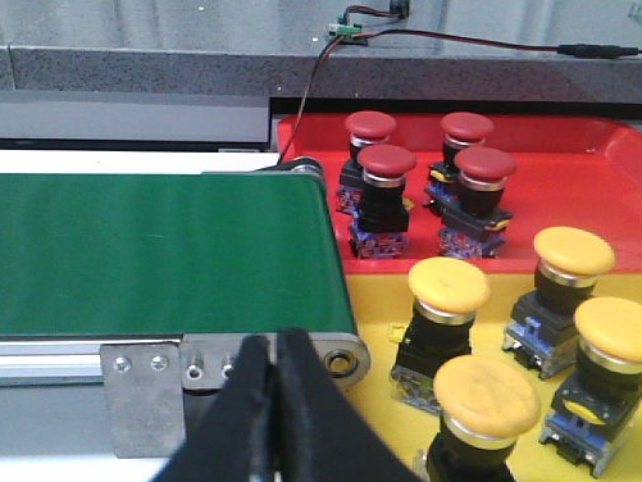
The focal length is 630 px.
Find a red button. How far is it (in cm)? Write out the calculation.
Pixel: (383, 160)
Opposite edges: (358, 160), (415, 160)
Span in the image = 415 - 358 = 57 px
Actual span ~ 3.7 cm
Distance = focal length * actual span / span in the image = 630 * 3.7 / 57 = 40.9 cm
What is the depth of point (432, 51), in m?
0.556
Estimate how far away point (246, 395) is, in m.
0.091
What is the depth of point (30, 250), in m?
0.321
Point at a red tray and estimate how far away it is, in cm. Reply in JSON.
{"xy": [591, 173], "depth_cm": 56.4}
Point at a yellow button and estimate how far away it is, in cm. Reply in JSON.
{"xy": [446, 282], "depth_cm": 29.3}
